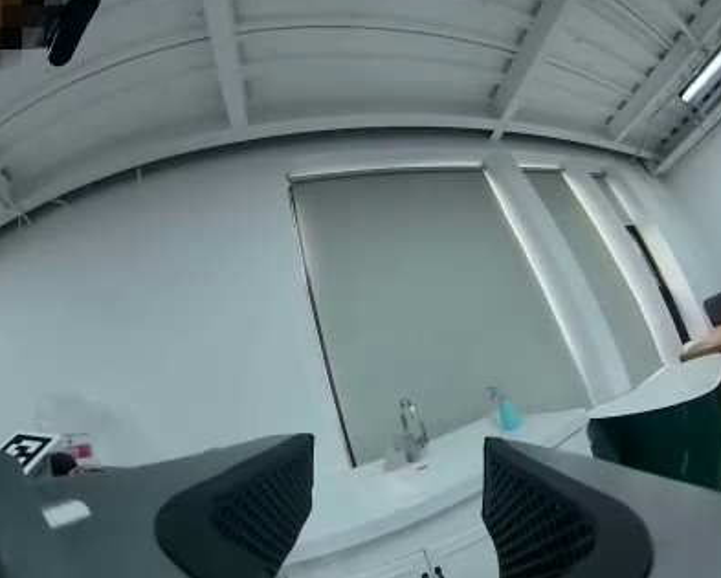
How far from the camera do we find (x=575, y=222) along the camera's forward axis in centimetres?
204.1

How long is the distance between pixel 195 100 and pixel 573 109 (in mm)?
3155

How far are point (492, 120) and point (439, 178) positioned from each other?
2.137 feet

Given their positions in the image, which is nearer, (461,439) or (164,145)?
(461,439)

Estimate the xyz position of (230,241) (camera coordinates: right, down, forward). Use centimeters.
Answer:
(-70.5, -26.1, 145.4)

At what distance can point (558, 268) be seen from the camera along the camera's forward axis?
1.574 m

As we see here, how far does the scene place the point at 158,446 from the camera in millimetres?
1014

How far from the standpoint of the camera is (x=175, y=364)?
1.169 m

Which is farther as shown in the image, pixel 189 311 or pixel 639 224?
pixel 639 224

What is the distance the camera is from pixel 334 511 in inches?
25.04

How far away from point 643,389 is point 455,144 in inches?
85.07

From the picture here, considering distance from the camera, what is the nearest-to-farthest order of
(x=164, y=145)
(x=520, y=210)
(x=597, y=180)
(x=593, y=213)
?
(x=164, y=145) → (x=520, y=210) → (x=593, y=213) → (x=597, y=180)

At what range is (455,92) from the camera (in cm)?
180.3

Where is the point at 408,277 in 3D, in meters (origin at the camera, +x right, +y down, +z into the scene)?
(0.277, -0.066, 1.599)

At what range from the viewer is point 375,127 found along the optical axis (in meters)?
1.927

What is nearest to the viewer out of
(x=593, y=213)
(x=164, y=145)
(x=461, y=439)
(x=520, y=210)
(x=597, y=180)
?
(x=461, y=439)

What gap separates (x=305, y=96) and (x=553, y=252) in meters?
1.942

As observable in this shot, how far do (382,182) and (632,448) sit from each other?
209.9 cm

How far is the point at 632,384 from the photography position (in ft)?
4.694

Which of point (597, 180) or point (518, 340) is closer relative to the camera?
point (518, 340)

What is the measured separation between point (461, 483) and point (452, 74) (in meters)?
2.339

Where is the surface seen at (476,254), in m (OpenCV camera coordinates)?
(0.763, -0.241, 1.737)

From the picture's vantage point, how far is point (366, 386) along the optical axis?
130.8 cm
